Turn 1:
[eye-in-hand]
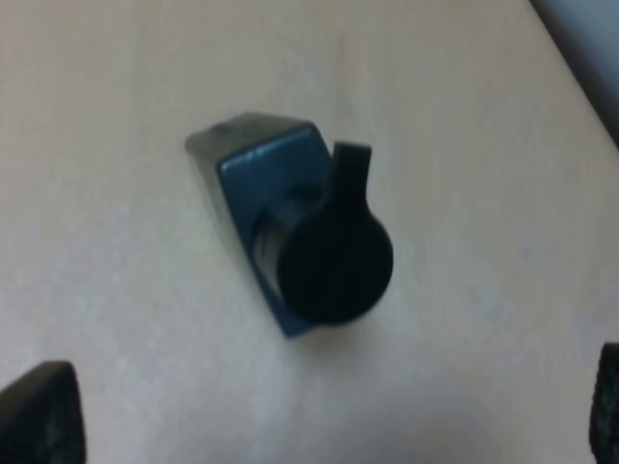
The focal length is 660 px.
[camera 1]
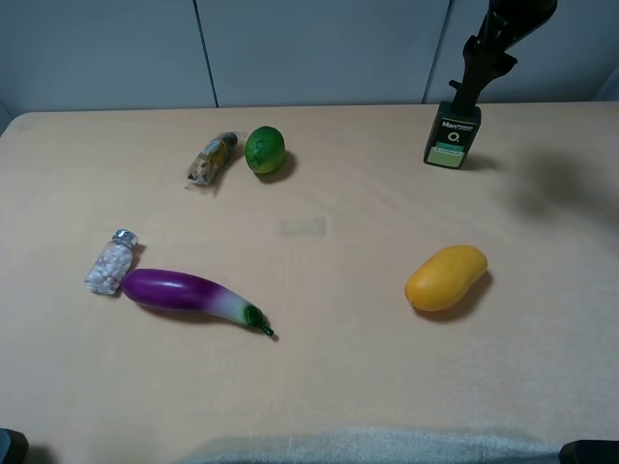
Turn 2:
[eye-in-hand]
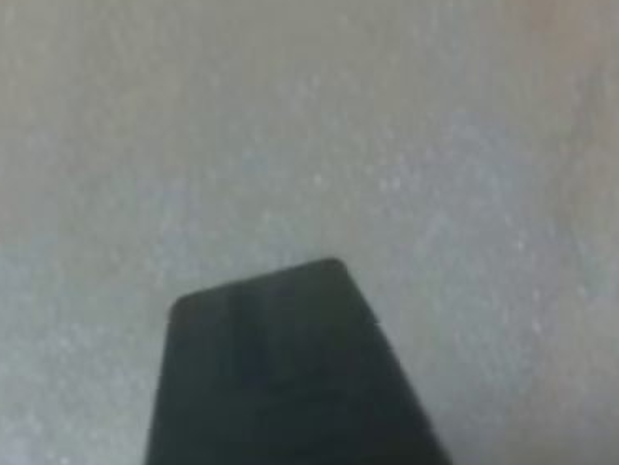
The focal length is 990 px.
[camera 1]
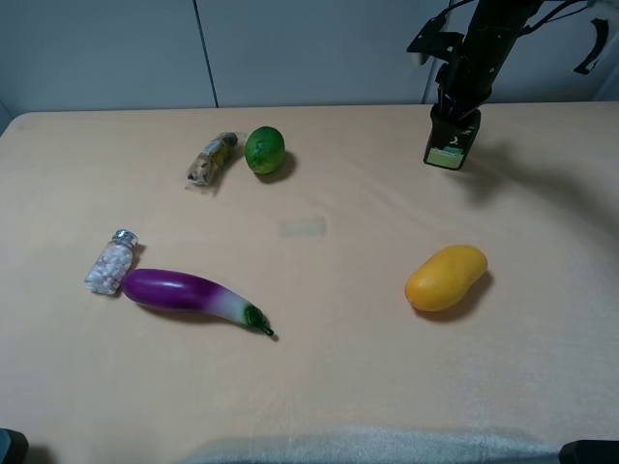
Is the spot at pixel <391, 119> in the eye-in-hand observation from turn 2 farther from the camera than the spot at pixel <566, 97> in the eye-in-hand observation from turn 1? No
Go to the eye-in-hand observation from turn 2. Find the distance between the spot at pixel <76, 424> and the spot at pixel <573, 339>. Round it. 9 centimeters
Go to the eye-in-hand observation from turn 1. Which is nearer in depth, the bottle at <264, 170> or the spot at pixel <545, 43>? The bottle at <264, 170>
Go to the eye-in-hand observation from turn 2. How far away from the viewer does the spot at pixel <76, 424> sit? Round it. 18 centimeters
